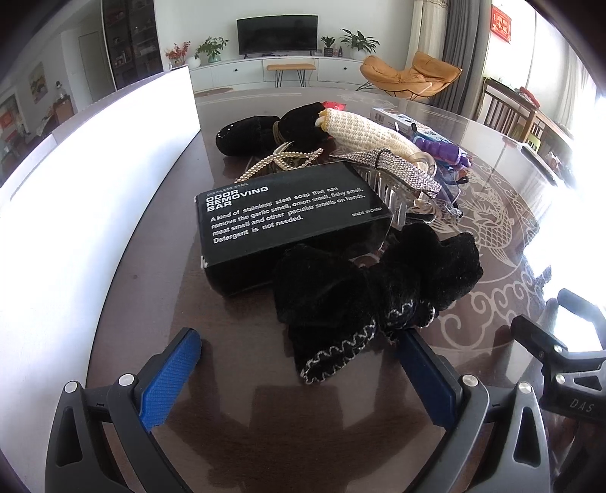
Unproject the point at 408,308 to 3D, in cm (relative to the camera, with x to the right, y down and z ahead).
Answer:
(4.7, 1.9, 9.0)

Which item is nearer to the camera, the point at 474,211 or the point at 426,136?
the point at 474,211

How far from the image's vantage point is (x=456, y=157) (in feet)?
0.478

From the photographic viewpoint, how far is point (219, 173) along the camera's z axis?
0.199 metres

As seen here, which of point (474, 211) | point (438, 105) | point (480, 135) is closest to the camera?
point (474, 211)

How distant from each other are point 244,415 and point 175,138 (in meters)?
0.262

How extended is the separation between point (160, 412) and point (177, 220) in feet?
0.469

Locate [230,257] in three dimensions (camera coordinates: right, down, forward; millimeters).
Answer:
(-31, -2, 102)

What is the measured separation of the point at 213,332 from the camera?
0.117 metres

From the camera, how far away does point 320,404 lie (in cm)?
9.6

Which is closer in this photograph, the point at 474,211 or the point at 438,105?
the point at 474,211

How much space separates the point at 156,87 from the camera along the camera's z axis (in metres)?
0.143

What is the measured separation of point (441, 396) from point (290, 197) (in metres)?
0.117

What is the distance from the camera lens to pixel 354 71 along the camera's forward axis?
73.47 inches

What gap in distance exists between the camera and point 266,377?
10.4 cm

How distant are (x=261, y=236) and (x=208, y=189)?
0.110 metres

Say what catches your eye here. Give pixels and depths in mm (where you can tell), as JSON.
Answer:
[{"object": "cream knit pouch", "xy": [364, 129], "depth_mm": 151}, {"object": "black velvet bow", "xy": [364, 288], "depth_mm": 91}, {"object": "purple toy", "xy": [443, 150], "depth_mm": 153}, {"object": "pearl clip", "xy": [280, 159], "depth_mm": 161}, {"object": "rhinestone hair clip", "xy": [394, 167], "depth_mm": 115}, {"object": "tall white bin wall", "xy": [95, 182]}]

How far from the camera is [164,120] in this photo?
176 mm
